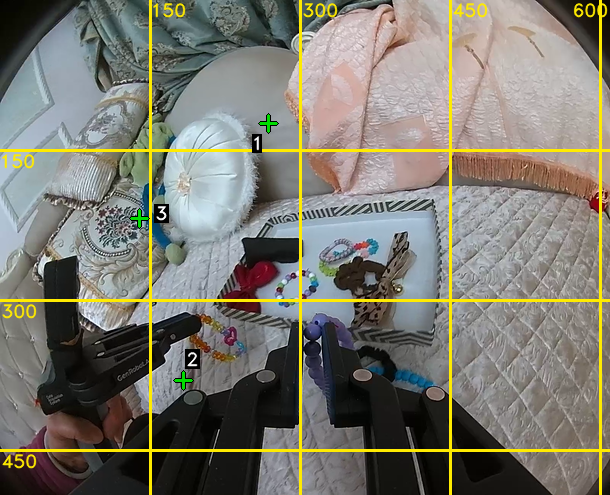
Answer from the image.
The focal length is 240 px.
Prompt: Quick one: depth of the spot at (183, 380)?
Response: approximately 0.322m

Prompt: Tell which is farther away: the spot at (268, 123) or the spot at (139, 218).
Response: the spot at (139, 218)

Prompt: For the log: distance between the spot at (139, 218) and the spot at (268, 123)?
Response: approximately 0.535m

